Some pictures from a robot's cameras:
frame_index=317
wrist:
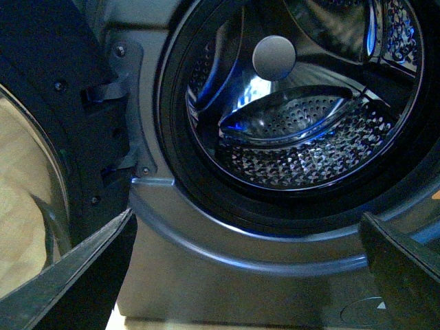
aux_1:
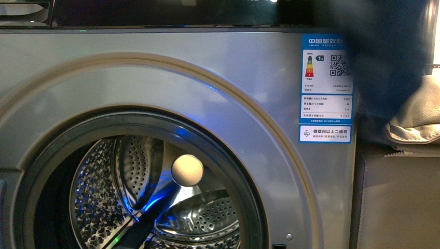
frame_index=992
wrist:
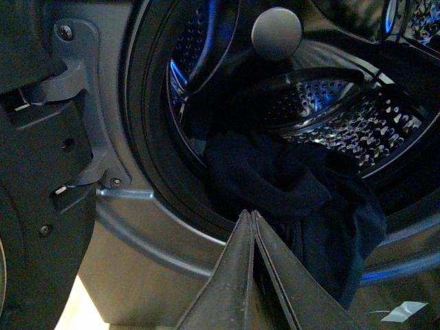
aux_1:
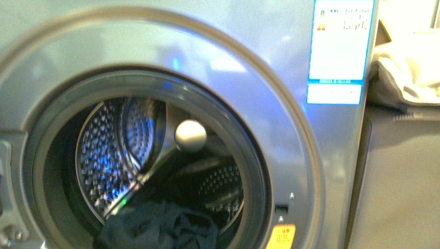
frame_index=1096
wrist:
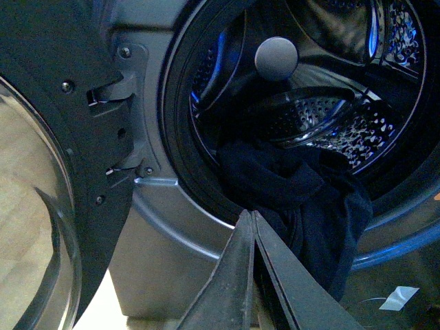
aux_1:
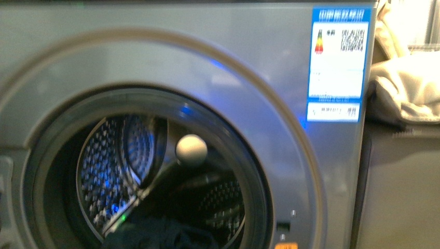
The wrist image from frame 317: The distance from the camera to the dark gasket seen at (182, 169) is 36.0 cm.
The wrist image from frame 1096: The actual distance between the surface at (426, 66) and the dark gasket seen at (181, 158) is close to 34.8 cm.
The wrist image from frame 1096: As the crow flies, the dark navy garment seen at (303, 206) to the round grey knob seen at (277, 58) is 43.6 cm.
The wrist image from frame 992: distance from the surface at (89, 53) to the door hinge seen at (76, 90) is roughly 2.9 cm
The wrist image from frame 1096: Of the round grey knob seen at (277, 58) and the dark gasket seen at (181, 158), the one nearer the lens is the dark gasket.
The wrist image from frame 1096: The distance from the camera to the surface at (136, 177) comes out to 35.9 cm.
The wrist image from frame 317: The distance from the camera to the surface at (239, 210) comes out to 41.4 cm.
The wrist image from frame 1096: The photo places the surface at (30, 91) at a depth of 18.2 cm.
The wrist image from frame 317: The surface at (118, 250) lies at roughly 8.3 cm from the camera.
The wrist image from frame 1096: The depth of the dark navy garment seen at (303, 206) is 40.1 cm.
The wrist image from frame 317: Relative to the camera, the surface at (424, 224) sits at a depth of 40.1 cm.
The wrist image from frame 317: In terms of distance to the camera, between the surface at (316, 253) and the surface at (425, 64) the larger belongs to the surface at (316, 253).
